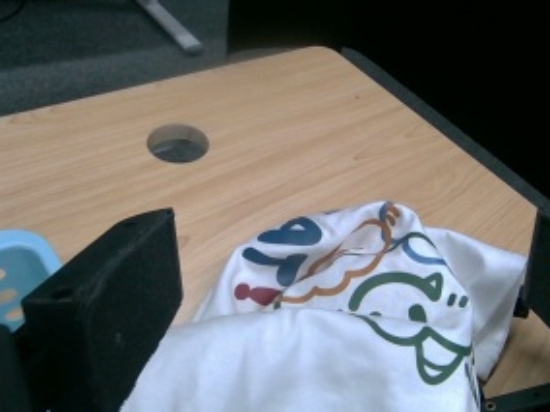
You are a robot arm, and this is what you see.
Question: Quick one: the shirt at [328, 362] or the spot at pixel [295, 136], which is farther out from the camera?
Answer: spot at pixel [295, 136]

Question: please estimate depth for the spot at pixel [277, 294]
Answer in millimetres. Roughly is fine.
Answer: 253

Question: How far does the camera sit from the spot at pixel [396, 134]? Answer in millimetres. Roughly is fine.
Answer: 423

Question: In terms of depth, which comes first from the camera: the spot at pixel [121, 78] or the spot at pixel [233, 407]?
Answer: spot at pixel [233, 407]

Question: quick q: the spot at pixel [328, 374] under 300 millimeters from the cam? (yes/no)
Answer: Yes.

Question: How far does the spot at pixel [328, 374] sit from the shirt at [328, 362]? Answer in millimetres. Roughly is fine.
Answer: 4

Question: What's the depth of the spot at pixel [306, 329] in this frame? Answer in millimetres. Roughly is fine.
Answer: 168

